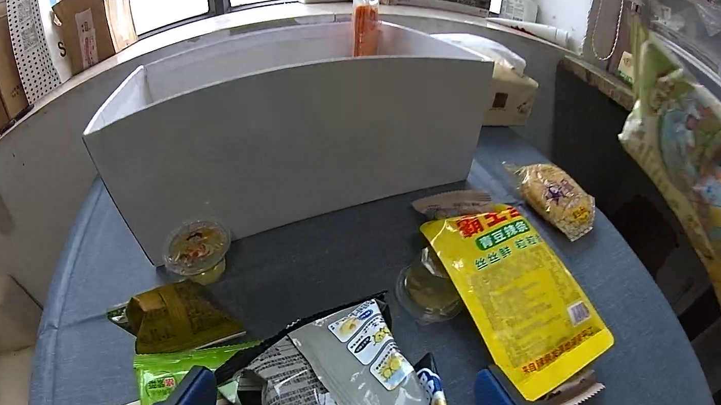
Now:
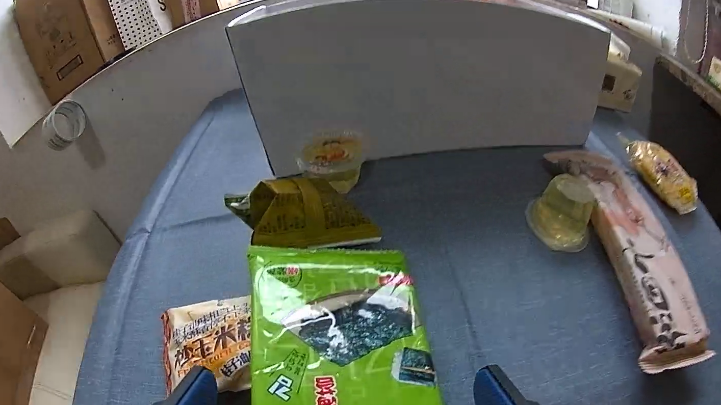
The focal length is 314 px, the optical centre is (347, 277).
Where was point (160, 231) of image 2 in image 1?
[66, 327]
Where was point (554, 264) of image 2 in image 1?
[416, 332]
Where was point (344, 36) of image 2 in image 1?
[192, 130]
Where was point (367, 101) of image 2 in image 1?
[225, 188]
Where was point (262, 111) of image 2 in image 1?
[130, 211]
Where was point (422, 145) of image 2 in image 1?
[288, 218]
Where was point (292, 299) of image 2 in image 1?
out of view
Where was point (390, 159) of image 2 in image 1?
[258, 236]
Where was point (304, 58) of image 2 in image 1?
[158, 158]
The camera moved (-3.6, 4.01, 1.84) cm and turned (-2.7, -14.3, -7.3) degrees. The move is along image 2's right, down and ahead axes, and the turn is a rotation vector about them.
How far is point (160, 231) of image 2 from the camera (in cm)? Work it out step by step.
Match in image 1: (66, 327)
Lens distortion: too large to triangulate
Depth ~ 21.1 cm
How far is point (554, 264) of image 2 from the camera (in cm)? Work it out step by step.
Match in image 1: (416, 332)
Lens distortion: too large to triangulate
Depth ~ 15.0 cm
